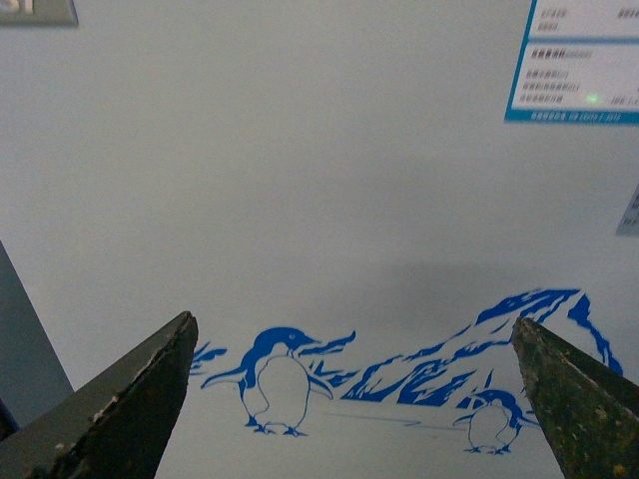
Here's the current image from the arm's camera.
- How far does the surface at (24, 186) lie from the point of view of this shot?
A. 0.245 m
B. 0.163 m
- A. 0.245 m
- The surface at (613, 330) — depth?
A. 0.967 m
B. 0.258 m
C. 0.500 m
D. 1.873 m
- B. 0.258 m
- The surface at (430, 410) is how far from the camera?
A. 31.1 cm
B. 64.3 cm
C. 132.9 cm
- A. 31.1 cm
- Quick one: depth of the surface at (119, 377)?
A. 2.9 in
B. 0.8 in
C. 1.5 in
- A. 2.9 in
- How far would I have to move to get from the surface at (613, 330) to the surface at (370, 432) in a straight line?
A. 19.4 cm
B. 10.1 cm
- A. 19.4 cm
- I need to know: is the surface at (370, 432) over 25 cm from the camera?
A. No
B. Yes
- B. Yes
